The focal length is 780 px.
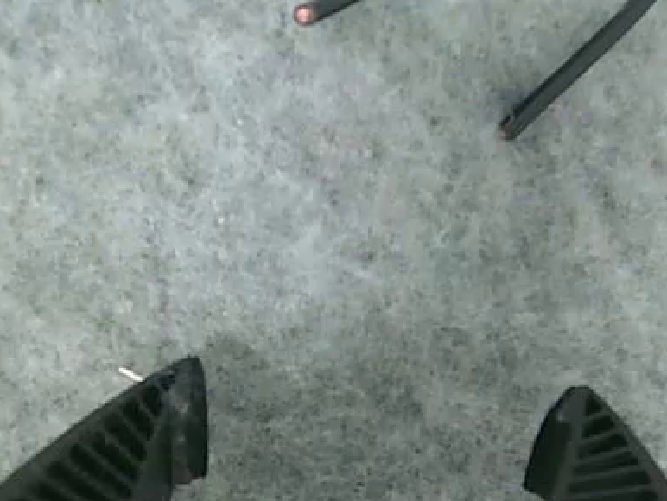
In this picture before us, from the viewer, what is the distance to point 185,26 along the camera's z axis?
137 mm

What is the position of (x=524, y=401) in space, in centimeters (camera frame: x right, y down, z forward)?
(3.7, 3.0, 16.0)

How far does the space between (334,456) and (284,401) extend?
15 millimetres

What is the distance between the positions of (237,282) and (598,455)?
6.4 centimetres

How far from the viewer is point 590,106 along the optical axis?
163 mm

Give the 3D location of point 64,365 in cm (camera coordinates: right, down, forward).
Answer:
(-4.6, 2.0, 13.2)

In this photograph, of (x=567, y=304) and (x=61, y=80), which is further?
(x=567, y=304)

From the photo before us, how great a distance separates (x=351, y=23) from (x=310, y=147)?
0.024m

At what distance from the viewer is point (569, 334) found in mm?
163

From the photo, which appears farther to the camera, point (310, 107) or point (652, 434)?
point (652, 434)

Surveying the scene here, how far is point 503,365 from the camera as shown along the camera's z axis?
15.8cm

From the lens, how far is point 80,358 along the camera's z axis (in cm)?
13.3

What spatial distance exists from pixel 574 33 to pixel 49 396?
12.1cm

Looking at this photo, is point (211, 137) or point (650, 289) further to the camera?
point (650, 289)

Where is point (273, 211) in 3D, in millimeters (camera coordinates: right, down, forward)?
(-11, -7, 143)

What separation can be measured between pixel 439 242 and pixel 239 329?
42 mm

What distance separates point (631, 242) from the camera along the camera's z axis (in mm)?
167

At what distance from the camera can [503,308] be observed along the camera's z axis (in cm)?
15.8

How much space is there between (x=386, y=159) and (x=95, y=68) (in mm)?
55

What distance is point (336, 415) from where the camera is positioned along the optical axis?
14.7 centimetres

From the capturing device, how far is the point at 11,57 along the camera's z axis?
0.128 metres
